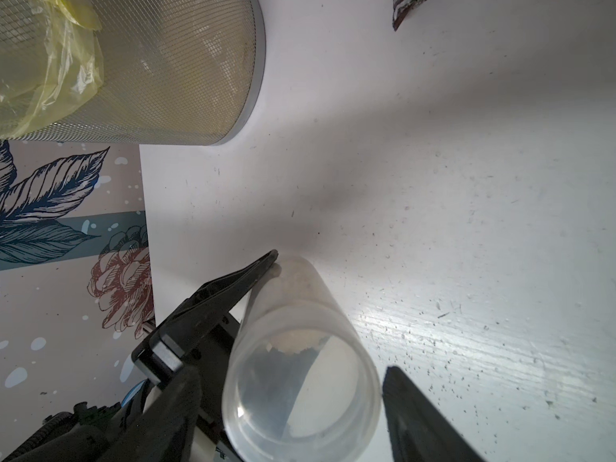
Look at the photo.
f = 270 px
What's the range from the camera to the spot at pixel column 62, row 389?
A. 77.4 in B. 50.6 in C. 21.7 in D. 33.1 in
C. 21.7 in

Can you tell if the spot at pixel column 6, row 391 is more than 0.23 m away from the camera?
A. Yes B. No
A. Yes

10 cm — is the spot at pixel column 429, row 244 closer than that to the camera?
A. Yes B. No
B. No

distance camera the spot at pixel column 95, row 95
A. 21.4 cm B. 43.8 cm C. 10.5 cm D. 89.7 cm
A. 21.4 cm

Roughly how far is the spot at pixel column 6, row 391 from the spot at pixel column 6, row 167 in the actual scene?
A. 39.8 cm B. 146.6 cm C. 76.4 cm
A. 39.8 cm

